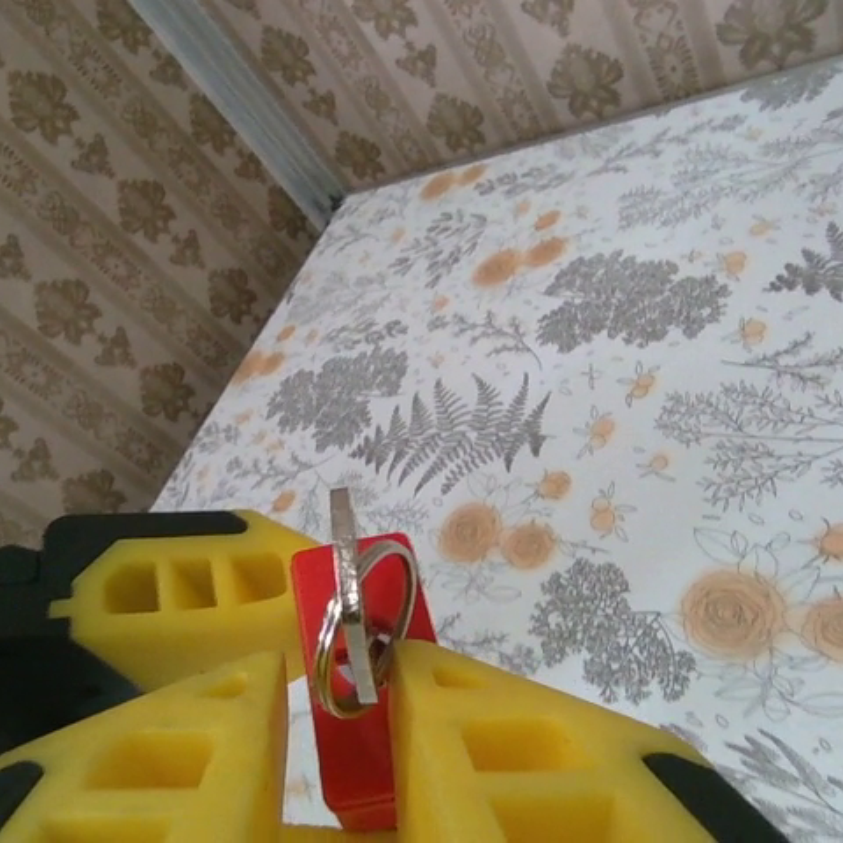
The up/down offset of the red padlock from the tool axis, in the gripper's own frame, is 0.3 inches down.
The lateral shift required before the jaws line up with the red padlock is 0.1 inches right.
